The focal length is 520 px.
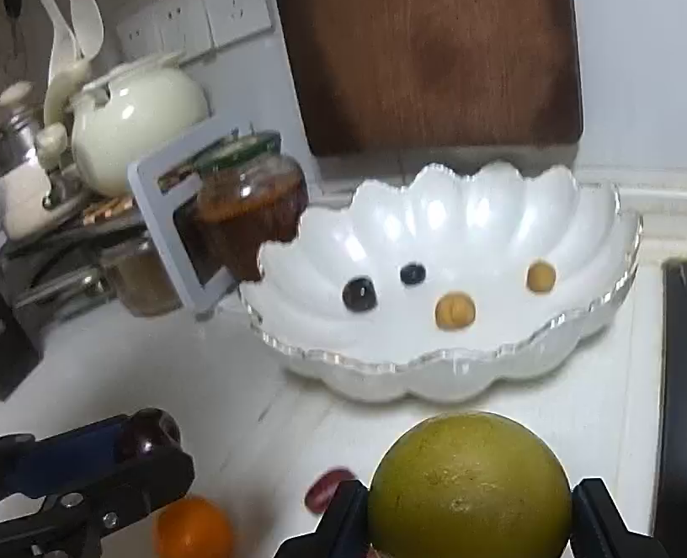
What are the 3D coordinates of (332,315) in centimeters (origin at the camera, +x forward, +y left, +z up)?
(41.4, 0.8, -2.8)

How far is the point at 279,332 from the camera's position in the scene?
35.2cm

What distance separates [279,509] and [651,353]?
0.825 feet

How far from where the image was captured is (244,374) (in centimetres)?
40.7

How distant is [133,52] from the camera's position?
1.997ft

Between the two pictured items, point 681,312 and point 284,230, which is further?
point 284,230

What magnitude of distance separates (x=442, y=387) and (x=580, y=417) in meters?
0.085

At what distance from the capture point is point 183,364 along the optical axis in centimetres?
45.1

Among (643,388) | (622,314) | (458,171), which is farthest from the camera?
(458,171)

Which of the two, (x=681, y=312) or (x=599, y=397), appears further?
(x=681, y=312)

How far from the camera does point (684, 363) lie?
0.266 m

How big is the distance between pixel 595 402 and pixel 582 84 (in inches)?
10.86

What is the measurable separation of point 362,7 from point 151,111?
0.742ft

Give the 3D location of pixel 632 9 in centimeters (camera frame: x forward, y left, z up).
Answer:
(33.2, -21.3, 22.9)

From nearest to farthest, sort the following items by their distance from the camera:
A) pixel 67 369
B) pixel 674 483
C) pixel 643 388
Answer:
1. pixel 674 483
2. pixel 643 388
3. pixel 67 369

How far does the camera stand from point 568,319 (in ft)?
0.762

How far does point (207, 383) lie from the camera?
0.413 m

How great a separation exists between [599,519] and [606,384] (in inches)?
8.73

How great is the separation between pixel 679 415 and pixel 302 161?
1.523 feet

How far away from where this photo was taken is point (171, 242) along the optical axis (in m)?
0.460

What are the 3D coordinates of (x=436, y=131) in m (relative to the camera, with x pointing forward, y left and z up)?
(0.447, -0.078, 0.133)

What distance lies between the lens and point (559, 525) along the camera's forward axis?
95mm

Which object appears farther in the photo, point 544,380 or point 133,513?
point 544,380
